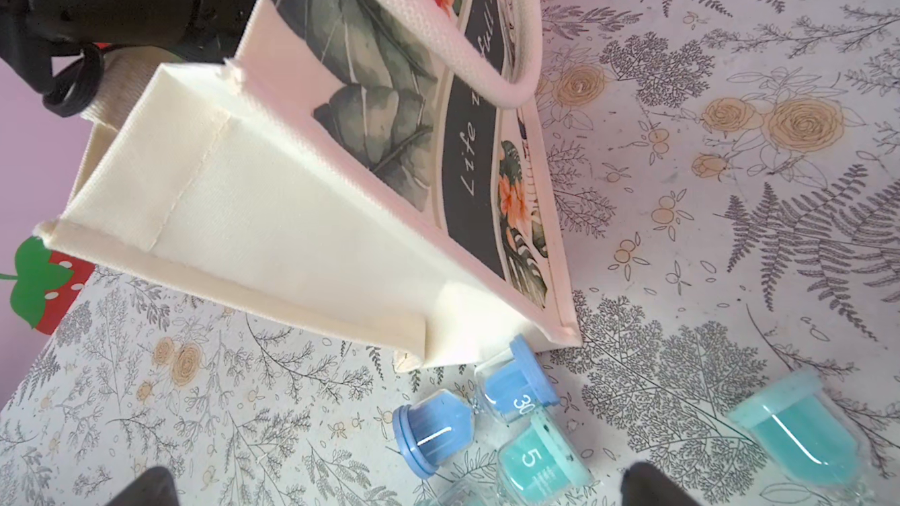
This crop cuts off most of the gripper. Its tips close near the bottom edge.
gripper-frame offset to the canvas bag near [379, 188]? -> 0.3 inches to the left, 1.4 inches up and 3.0 inches forward
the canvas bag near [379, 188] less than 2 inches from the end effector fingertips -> No
